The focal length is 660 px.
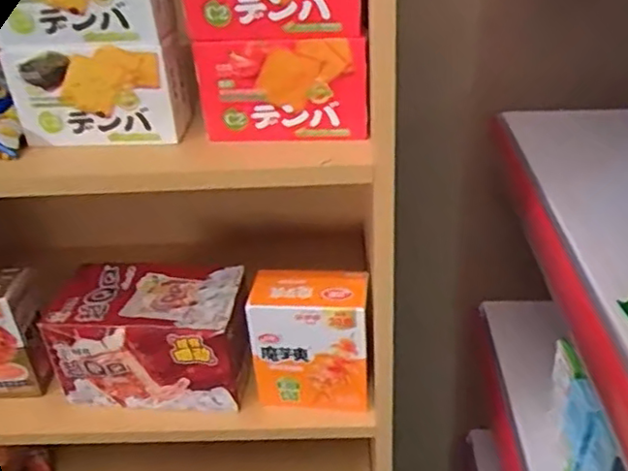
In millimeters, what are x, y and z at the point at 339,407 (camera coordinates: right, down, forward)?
(29, 191, 732)

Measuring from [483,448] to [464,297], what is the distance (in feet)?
0.919

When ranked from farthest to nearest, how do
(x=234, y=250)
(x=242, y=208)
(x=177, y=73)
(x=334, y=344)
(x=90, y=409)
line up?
1. (x=234, y=250)
2. (x=242, y=208)
3. (x=90, y=409)
4. (x=334, y=344)
5. (x=177, y=73)

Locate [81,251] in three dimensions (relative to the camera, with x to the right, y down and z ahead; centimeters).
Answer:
(-37.5, 2.6, 106.2)

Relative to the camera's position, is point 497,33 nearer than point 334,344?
No

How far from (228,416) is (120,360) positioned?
135mm

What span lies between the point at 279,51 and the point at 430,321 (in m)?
0.857

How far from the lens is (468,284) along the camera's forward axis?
125.8cm

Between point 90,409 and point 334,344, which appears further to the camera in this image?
point 90,409

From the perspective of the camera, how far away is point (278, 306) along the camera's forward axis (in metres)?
0.669

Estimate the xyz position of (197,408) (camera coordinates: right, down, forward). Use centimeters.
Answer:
(-13.3, 19.7, 74.8)

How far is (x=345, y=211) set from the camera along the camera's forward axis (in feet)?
3.078

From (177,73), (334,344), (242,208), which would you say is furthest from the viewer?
(242,208)

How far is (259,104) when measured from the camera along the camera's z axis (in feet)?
1.905

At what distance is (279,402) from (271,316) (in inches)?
4.81

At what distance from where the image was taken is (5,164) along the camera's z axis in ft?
1.957

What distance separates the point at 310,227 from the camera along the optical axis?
3.229ft

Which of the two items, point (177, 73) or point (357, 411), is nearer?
point (177, 73)

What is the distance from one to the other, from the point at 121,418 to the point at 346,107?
0.446 metres

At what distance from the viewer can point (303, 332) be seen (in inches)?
26.84

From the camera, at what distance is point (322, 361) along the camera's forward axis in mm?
697

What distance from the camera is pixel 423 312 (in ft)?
4.319

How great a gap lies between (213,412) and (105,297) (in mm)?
180
